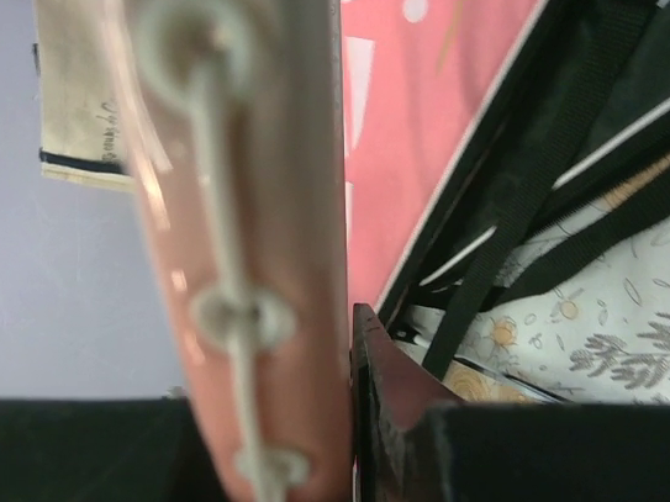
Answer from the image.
Question: Estimate how far from the lens pixel 317,471 is.
1) 4.8 in
2) 9.3 in
3) 17.8 in
4) 2.5 in
Answer: 4

Question: How far away from the viewer does pixel 80,363 sit?
1) 18.1 in
2) 30.9 in
Answer: 2

Question: If you stretched a string from pixel 3,381 straight to pixel 80,363, how long would it be?
1) 4.2 in
2) 7.3 in
Answer: 1

Question: Say the depth of pixel 418,321.
1) 13.8 in
2) 7.5 in
3) 25.3 in
Answer: 1

